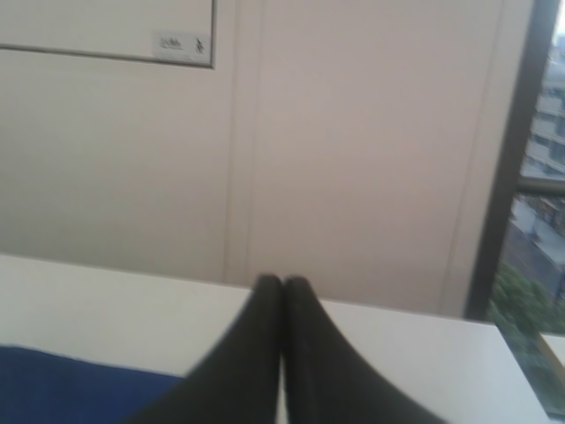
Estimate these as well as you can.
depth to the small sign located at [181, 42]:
885 millimetres
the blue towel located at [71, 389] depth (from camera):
528 millimetres
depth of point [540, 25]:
809 millimetres
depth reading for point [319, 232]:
972 millimetres
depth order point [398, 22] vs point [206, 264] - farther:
point [206, 264]
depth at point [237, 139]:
927 millimetres
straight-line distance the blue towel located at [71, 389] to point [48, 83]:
676 millimetres
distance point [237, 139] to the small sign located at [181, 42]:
222 millimetres
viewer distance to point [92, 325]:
661 millimetres
